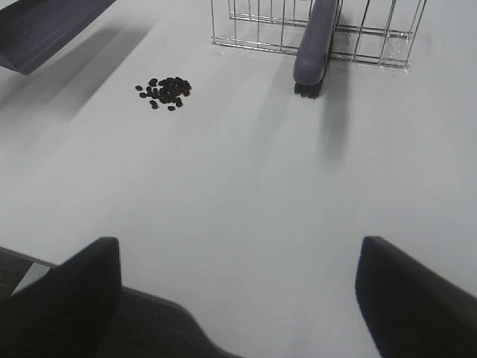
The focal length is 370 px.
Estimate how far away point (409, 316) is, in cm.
9.1
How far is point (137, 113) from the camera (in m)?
0.501
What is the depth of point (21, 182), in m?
0.436
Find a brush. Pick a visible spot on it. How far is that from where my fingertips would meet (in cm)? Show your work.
Where the fingertips would meet: pixel (239, 263), depth: about 12.0 cm
Brush: pixel (313, 45), depth: about 35.3 cm
Forward = object depth - fingertip depth = 35.3 - 12.0 = 23.3 cm
Right of the fingertips: about 7.0 cm
Down from the fingertips: about -14.5 cm
Distance = sqrt(forward^2 + right^2 + down^2) = sqrt(23.3^2 + 7.0^2 + (-14.5)^2) = 28.3 cm
